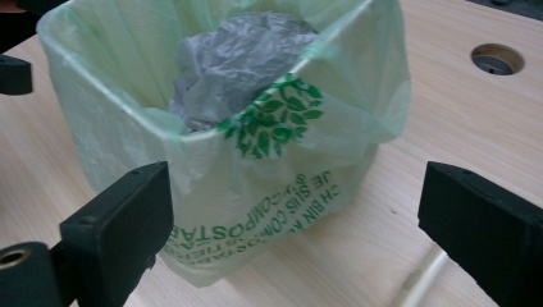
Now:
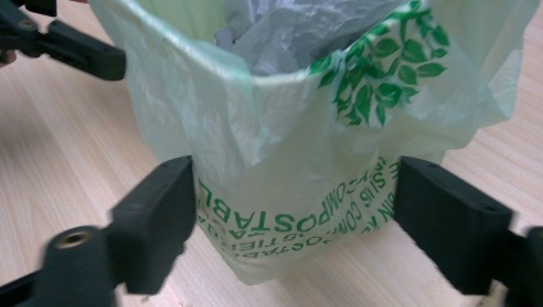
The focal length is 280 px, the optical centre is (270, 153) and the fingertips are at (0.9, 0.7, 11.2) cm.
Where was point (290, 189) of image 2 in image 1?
[217, 206]
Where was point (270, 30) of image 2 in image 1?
[207, 87]
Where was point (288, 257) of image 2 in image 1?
[236, 258]
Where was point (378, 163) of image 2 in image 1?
[299, 178]
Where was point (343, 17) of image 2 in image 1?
[257, 76]
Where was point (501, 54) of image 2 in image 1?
[391, 86]
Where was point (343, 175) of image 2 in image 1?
[264, 192]
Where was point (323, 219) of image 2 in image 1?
[249, 226]
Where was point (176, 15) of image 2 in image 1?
[138, 70]
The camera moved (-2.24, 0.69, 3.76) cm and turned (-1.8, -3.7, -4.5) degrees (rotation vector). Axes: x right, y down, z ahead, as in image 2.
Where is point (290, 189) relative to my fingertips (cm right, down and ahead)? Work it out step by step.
Same point in image 1: (217, 206)
Lens distortion: small
Corrected for the turn = (217, 206) rotated by (1.8, 3.7, 4.5) degrees = (232, 193)
Disparity in x = 232 − 290 = -58 px
Pixels from centre = 232 − 270 = -38 px
Depth = (focal length × move right − pixels from centre × move ahead) ÷ disparity = (280 × (-2.24) − (-38) × 3.76) ÷ (-58) = (-627.2 − (-142.88)) ÷ (-58) = -484.32 ÷ (-58) = 8.4 cm
Right of the camera = (x − centre x) × depth ÷ focal length = (290 − 270) × 8.4 ÷ 280 = 0.6 cm
Down from the camera = (y − centre y) × depth ÷ focal length = (189 − 153) × 8.4 ÷ 280 = 1.1 cm
From the fingertips = (right, down, depth) − fingertips = (0.6, 1.1, 8.4) − (0.9, 0.7, 11.2) = (-0.3, 0.4, -2.8) cm
Between the fingers? maybe
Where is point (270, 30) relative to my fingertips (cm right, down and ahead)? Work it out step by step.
Same point in image 1: (207, 87)
Lens distortion: small
Corrected for the turn = (207, 87) rotated by (1.8, 3.7, 4.5) degrees = (231, 74)
Disparity in y = 74 − 30 = 44 px
Pixels from centre = 74 − 153 = -79 px
Depth = (focal length × move down − pixels from centre × move ahead) ÷ disparity = (280 × 0.69 − (-79) × 3.76) ÷ 44 = (193.2 − (-297.04)) ÷ 44 = 490.24 ÷ 44 = 11.1 cm
Right of the camera = (x − centre x) × depth ÷ focal length = (270 − 270) × 11.1 ÷ 280 = 0.0 cm
Down from the camera = (y − centre y) × depth ÷ focal length = (30 − 153) × 11.1 ÷ 280 = -4.9 cm
From the fingertips = (right, down, depth) − fingertips = (0.0, -4.9, 11.1) − (0.9, 0.7, 11.2) = (-0.9, -5.6, -0.1) cm
Between the fingers? no
